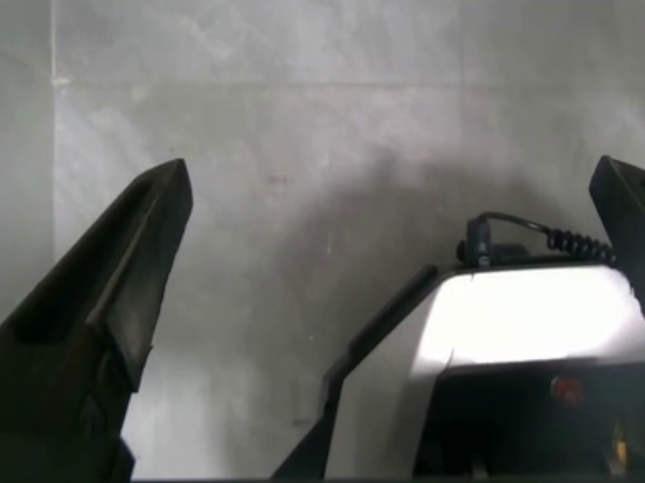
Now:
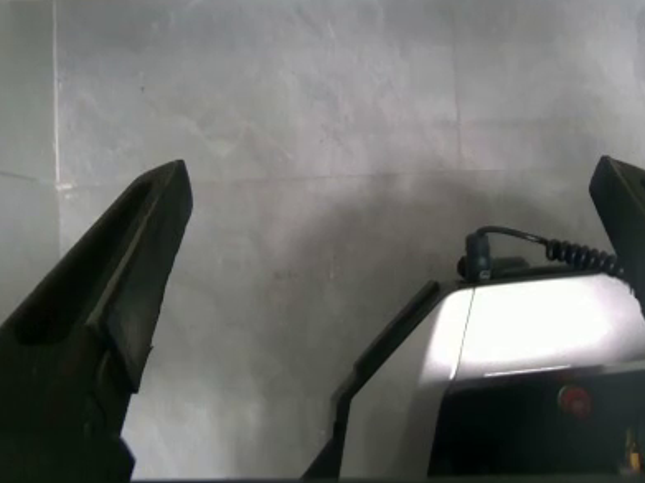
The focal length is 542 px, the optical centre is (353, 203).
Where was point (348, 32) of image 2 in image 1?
out of view
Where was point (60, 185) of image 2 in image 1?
[56, 79]
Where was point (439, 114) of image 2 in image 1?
[443, 27]
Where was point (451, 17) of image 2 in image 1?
out of view
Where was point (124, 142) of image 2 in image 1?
[122, 39]
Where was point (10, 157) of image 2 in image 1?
[5, 38]
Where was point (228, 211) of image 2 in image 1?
[225, 115]
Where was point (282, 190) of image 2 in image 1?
[281, 96]
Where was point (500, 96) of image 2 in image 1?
[506, 12]
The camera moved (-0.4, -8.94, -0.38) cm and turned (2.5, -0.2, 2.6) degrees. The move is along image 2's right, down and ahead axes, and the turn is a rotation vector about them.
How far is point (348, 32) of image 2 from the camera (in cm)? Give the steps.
Same point in image 1: out of view, so can't triangulate
Depth: about 72.5 cm
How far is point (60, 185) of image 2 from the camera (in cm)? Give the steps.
Same point in image 1: (56, 79)
Lens distortion: small
Corrected for the turn = (56, 79) rotated by (-2.5, 0.2, -2.6) degrees = (56, 117)
Disparity in y = 117 - 185 = -68 px
Pixels from centre = 117 - 203 = -86 px
Depth = (focal length * move down - pixels from centre * move ahead) / disparity = (542 * (-8.94) - (-86) * (-0.38)) / (-68) = (-4845.48 - 32.68) / (-68) = -4878.16 / (-68) = 71.7 cm
